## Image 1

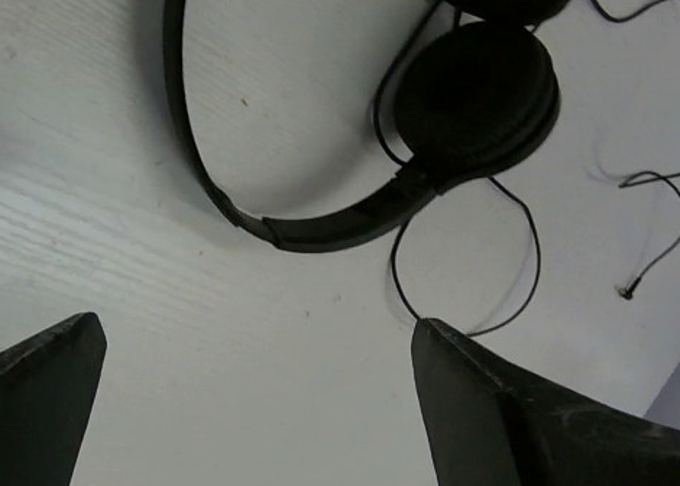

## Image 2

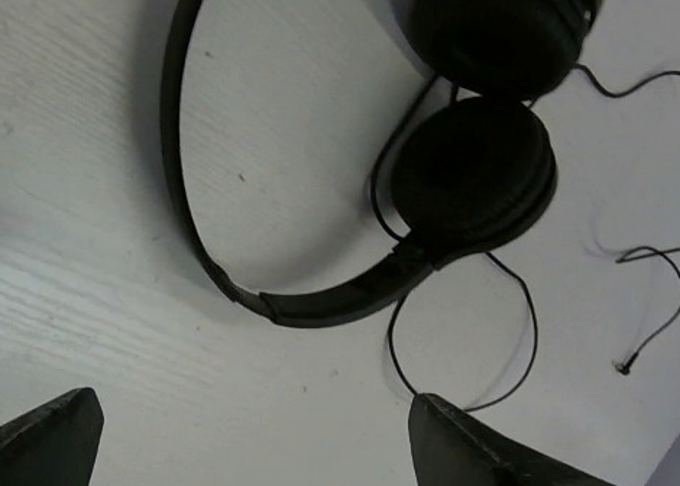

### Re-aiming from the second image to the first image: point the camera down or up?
Down.

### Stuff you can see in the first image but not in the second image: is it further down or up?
Down.

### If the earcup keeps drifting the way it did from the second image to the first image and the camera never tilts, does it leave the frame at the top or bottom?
Top.

